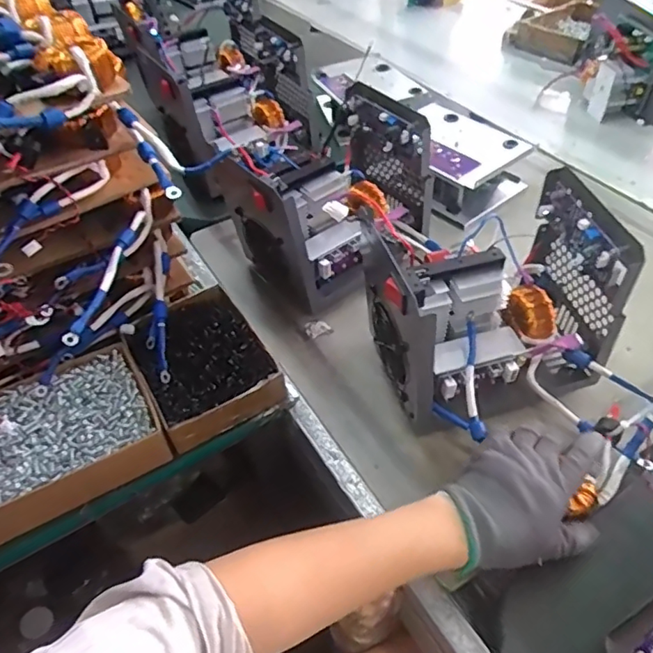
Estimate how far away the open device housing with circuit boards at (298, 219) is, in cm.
70.0
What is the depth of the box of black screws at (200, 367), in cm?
60.4
